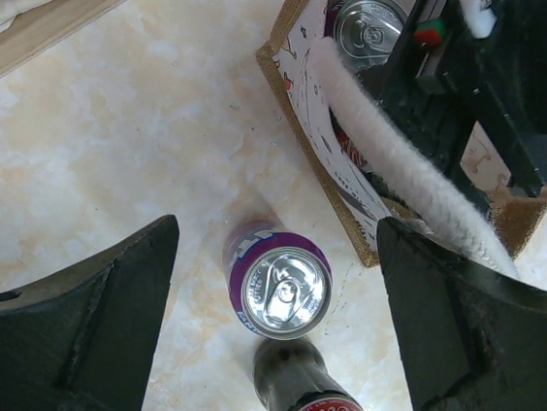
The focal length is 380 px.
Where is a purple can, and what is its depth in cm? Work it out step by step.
Location: (277, 272)
Endpoints: (227, 279), (331, 279)
Apparent span = 331 - 227 = 104 px
True span: about 6.2 cm
Depth = focal length * true span / apparent span = 380 * 6.2 / 104 = 22.7 cm
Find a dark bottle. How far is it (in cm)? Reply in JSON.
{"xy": [293, 381], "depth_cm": 25.5}
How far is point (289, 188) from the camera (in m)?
0.338
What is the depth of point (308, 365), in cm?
27.9
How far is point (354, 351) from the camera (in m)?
0.344
